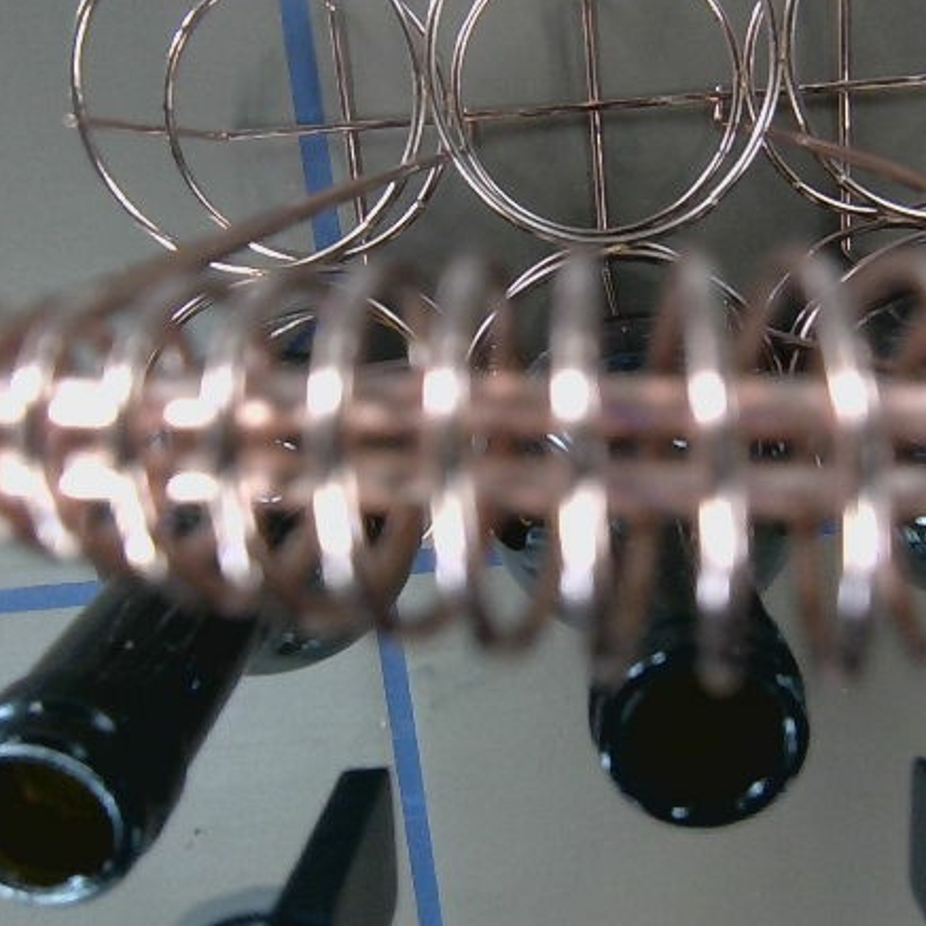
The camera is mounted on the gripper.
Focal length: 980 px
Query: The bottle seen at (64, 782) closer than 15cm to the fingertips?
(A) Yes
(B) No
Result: (A)
